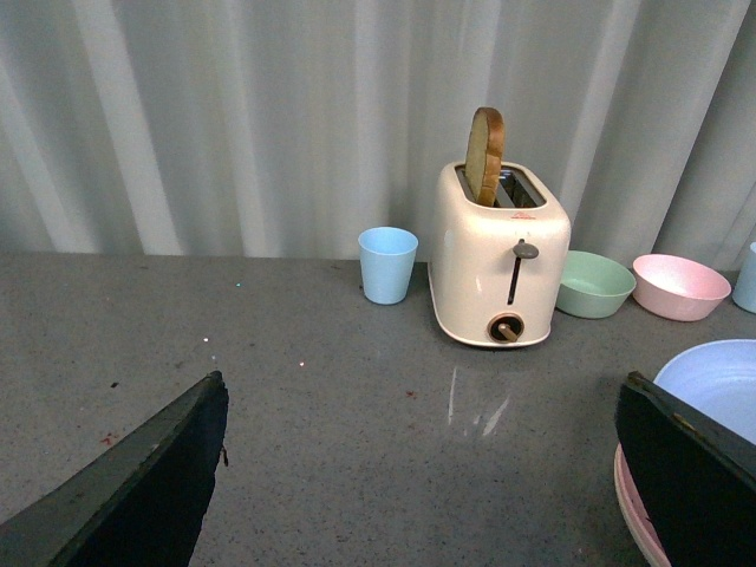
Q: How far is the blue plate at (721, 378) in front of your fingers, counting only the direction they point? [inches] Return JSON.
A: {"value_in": 9.4}
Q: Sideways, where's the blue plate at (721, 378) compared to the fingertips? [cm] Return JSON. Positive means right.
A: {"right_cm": 29.3}
